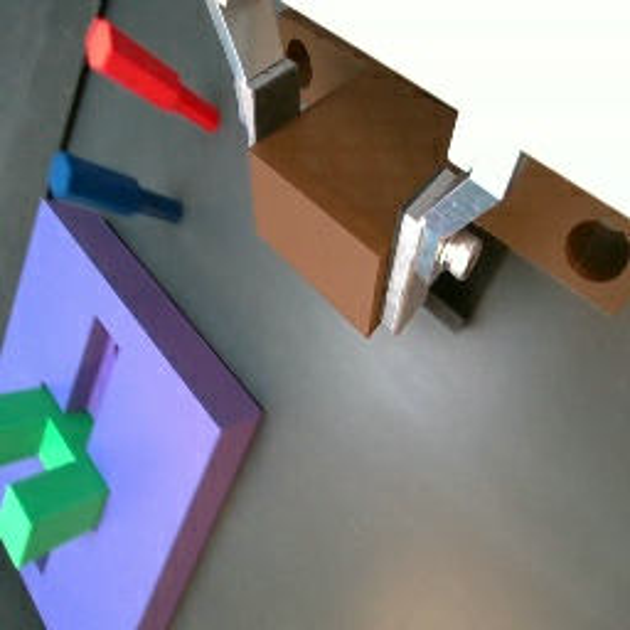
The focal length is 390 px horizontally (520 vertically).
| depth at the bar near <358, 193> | 136 mm. |
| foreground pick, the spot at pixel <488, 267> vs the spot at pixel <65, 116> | The spot at pixel <488, 267>. |
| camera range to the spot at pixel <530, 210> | 155 mm. |
